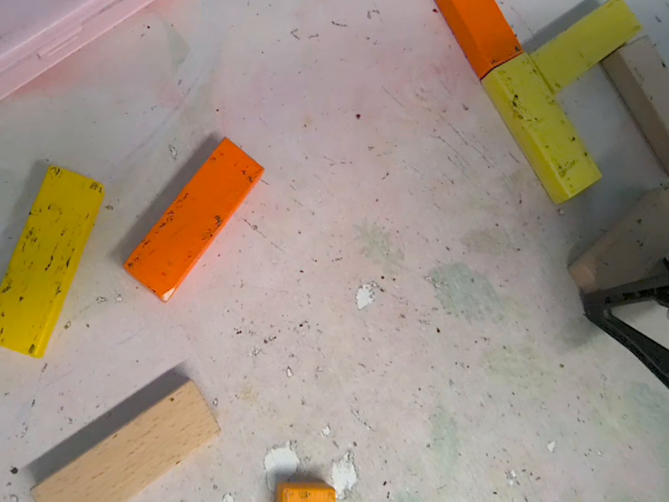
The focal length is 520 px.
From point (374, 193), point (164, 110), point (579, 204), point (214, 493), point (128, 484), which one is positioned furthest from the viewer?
point (579, 204)

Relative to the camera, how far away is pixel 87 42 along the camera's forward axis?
276mm

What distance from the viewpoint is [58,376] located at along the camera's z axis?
0.245m

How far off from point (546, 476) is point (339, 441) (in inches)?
4.94

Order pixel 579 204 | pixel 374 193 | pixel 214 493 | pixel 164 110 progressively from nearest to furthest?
pixel 214 493, pixel 164 110, pixel 374 193, pixel 579 204

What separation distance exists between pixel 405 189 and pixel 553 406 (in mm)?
148

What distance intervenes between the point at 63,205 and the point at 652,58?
15.33 inches

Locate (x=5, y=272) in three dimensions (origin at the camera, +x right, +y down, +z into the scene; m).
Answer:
(-0.171, 0.011, 0.245)

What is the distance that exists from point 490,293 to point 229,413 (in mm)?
169

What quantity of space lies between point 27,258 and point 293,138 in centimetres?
15.9

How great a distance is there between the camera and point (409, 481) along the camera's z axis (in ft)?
0.967

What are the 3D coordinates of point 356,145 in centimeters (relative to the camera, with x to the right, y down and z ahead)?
(1.0, -6.0, 32.0)

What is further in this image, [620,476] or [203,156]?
[620,476]

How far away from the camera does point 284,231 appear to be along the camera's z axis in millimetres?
296

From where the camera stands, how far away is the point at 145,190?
0.275 m

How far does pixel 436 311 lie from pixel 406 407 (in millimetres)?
55

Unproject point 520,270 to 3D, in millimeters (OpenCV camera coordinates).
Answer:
(110, 12, 341)

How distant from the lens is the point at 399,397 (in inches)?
11.87

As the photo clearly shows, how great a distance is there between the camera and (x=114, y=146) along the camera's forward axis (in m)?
0.273

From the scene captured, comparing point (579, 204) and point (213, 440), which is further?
point (579, 204)

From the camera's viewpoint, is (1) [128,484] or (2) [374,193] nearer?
(1) [128,484]

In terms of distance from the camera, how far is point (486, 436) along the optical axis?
314 millimetres

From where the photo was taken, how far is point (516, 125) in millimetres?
348
